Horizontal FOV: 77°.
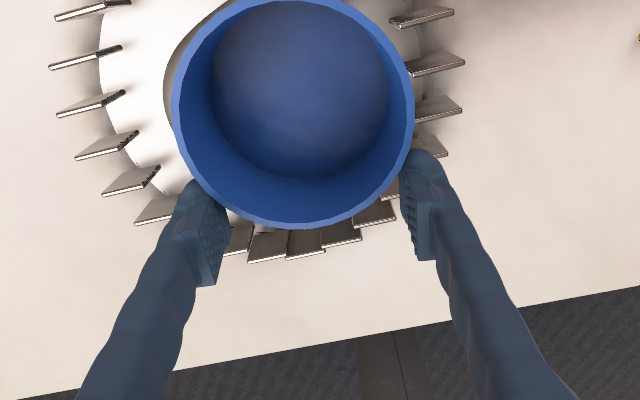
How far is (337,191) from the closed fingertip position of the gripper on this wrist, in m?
0.015

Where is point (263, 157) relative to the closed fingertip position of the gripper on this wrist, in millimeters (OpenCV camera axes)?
(-25, -21, 26)

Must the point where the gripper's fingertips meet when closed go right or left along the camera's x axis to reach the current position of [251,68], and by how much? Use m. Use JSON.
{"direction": "left", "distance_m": 0.027}

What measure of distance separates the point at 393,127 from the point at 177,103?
0.285 feet

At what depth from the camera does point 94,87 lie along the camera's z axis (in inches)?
13.70

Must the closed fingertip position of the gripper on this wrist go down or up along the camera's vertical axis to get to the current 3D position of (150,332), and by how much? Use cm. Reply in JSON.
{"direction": "down", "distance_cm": 3.5}

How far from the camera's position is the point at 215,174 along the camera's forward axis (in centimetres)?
17.0

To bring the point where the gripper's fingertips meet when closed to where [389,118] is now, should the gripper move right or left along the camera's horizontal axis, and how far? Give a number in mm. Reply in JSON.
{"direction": "right", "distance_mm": 35}

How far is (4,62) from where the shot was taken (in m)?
0.338

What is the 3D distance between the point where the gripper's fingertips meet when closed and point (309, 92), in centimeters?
5.1

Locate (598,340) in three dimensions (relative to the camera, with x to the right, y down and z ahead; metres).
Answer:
(1.043, 0.526, 1.508)

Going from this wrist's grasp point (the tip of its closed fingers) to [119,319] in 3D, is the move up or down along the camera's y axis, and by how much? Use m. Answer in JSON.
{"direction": "down", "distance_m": 0.033}

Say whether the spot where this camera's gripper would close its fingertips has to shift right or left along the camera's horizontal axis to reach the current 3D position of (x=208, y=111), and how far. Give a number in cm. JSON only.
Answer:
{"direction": "left", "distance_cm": 4.8}

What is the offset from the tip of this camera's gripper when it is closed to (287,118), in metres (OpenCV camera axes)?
(-0.012, -0.039, 0.017)

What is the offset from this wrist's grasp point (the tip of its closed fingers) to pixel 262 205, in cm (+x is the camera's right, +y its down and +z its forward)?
(-2.2, 0.3, 0.0)

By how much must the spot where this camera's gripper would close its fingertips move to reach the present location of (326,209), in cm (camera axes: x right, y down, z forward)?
(0.6, 0.5, -0.1)

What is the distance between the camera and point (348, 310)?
1.545ft

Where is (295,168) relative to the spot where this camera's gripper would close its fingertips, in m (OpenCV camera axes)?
(-0.009, -0.015, 0.029)

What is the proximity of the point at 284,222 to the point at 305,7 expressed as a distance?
3.62 inches
